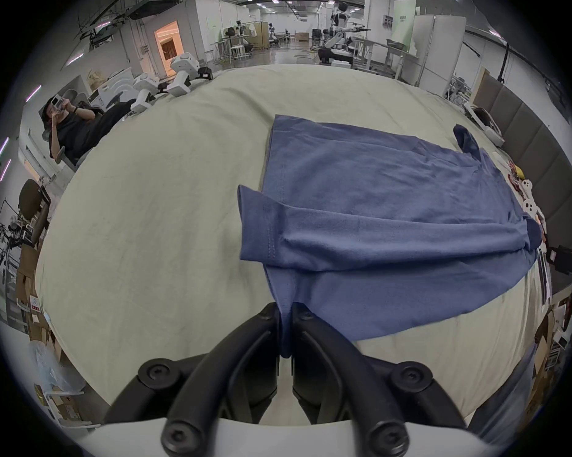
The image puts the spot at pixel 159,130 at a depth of 29.9 cm.
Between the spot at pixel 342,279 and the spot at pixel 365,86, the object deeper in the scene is the spot at pixel 365,86.
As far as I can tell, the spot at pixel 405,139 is 23.4 cm from the camera.
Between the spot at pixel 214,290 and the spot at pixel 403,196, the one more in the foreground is the spot at pixel 214,290.
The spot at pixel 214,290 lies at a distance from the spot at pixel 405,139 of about 35.9 cm.
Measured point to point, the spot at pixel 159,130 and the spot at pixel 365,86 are 60.9 cm apart.
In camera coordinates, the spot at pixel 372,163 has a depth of 20.2 cm.
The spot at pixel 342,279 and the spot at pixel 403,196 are 13.1 cm apart.
